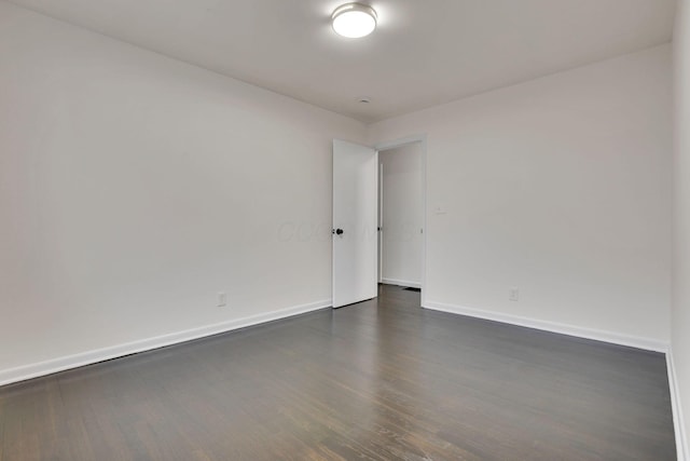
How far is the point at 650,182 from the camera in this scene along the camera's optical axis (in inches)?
109

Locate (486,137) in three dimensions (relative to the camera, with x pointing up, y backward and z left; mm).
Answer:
(1010, -3699, -1545)

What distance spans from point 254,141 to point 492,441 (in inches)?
125

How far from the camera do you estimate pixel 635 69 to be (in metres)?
2.82

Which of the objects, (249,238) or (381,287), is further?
(381,287)

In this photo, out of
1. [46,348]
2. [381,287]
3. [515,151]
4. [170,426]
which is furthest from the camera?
[381,287]

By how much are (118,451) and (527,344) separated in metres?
2.96

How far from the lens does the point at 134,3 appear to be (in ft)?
7.27

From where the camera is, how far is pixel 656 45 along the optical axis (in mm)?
2721

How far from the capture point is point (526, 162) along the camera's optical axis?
11.2ft

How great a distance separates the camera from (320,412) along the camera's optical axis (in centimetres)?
189

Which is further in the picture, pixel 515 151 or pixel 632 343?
pixel 515 151

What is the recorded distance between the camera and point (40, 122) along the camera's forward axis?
2.34m

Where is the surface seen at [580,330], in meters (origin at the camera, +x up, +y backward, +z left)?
(-0.91, -3.10, -2.15)

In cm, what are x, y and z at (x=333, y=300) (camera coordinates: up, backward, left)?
(-87, -421, 14)

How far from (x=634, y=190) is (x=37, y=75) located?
4611mm

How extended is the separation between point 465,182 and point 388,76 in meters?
1.47

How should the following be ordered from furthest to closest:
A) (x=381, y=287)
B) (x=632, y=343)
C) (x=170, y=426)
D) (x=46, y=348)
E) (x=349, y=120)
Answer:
(x=381, y=287) > (x=349, y=120) > (x=632, y=343) > (x=46, y=348) > (x=170, y=426)

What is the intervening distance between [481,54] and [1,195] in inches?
143

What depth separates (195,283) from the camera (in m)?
3.11

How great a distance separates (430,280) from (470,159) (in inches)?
59.1

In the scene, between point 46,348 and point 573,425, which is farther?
point 46,348

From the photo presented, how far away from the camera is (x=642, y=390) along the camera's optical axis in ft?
7.00
